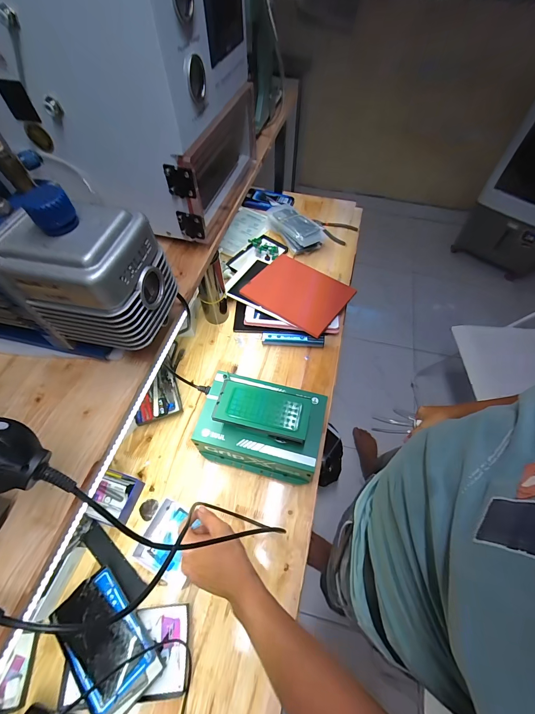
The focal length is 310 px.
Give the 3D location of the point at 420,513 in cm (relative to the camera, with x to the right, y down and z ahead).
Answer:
(14.8, 15.1, 29.9)

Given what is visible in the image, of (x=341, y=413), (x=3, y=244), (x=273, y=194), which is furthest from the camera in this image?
(x=341, y=413)

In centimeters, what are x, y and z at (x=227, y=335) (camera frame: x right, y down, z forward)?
(-9.9, -5.3, 76.8)

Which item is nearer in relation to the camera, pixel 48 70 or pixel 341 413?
pixel 48 70

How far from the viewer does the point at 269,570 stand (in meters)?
0.519

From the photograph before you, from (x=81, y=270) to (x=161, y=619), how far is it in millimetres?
535

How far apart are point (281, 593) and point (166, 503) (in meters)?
0.243

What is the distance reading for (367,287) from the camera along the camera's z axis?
6.173ft

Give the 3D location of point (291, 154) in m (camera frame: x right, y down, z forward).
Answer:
(0.093, -0.767, 1.164)

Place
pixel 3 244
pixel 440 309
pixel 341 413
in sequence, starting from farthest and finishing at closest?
1. pixel 440 309
2. pixel 341 413
3. pixel 3 244

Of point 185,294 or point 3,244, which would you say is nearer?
point 3,244

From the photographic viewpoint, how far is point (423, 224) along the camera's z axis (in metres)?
1.676

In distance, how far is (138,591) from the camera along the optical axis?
1.647ft

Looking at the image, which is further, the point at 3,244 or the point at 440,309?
the point at 440,309

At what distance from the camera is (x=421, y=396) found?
4.663ft

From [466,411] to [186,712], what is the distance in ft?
2.053

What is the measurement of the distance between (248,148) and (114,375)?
0.487m

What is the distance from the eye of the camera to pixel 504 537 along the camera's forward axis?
0.195 metres

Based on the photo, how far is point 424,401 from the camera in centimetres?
141.3

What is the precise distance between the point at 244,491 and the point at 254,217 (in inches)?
31.33

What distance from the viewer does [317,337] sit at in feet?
2.410

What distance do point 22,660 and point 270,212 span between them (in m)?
1.078

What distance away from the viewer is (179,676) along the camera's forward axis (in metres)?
0.456
